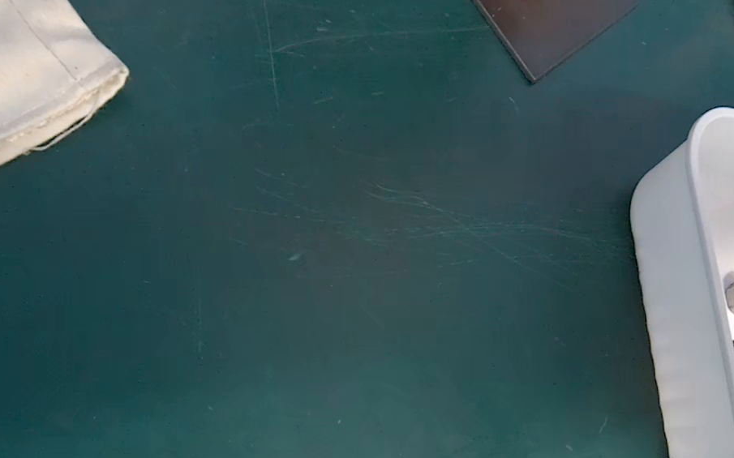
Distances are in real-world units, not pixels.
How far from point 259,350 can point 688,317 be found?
22.5cm

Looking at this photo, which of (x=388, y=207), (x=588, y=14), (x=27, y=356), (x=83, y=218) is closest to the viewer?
(x=27, y=356)

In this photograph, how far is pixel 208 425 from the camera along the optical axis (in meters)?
0.229

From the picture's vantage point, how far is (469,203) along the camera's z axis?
300mm

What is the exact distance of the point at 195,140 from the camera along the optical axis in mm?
266

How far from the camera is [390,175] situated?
0.290m

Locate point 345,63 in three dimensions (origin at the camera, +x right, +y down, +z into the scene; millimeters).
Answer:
(-8, -79, 303)

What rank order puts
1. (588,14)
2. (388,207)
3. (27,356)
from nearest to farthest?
(27,356) < (388,207) < (588,14)

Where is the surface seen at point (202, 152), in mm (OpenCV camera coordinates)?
(-71, -30, 265)

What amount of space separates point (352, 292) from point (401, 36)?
0.471ft

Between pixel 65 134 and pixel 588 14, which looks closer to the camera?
pixel 65 134

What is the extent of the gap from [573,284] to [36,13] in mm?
279

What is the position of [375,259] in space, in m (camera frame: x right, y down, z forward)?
(0.006, 0.016, 0.273)

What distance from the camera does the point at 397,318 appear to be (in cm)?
26.7

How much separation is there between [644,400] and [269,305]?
0.221 meters

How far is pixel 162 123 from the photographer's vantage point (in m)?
0.264

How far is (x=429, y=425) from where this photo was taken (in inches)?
9.99

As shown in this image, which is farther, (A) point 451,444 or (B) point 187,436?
(A) point 451,444

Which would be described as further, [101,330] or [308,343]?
[308,343]

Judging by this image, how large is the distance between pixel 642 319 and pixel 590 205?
74mm

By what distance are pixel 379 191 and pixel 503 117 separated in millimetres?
96

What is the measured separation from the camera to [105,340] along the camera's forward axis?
22.9cm

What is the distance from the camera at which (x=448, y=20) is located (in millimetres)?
336
